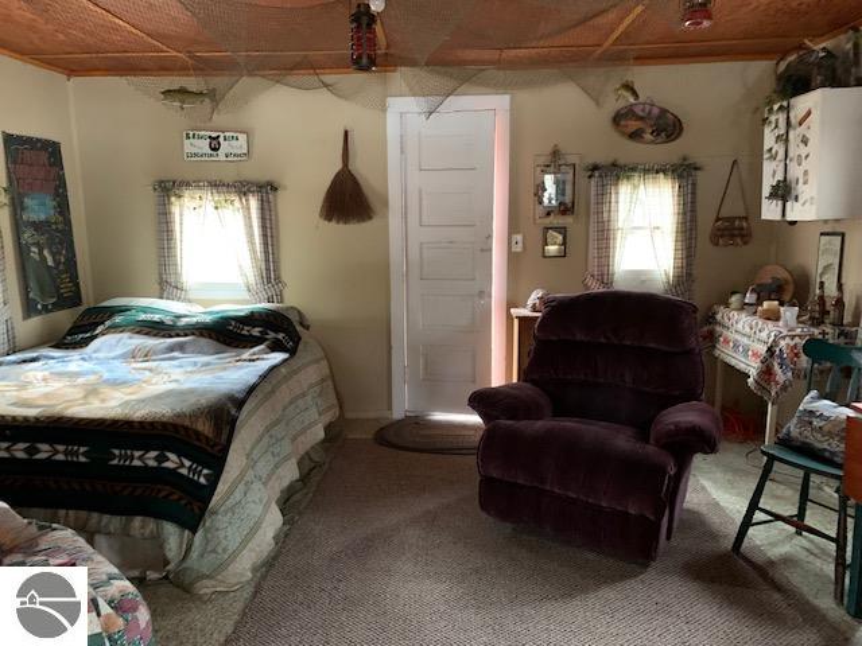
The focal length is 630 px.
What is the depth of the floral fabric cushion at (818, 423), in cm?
239.3
